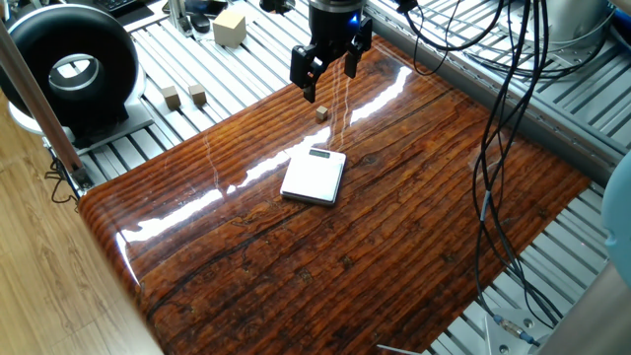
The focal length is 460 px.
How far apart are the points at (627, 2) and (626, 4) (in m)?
0.003
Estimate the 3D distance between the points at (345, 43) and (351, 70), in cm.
8.5
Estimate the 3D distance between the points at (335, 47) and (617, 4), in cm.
36.4
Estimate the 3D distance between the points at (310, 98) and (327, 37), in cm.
11.1
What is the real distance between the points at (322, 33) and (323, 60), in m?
0.047
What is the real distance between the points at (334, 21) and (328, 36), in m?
0.027
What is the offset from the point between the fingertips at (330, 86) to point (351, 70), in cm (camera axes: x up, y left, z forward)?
2.7, -3.4, 0.7
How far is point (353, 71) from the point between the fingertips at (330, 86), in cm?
4.5
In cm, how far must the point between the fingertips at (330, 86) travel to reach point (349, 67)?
4.5
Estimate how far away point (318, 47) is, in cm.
64.6
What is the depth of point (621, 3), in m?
0.358
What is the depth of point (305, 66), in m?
0.647
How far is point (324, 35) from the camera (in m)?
0.629
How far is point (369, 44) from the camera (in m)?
0.722
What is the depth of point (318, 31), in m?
0.628
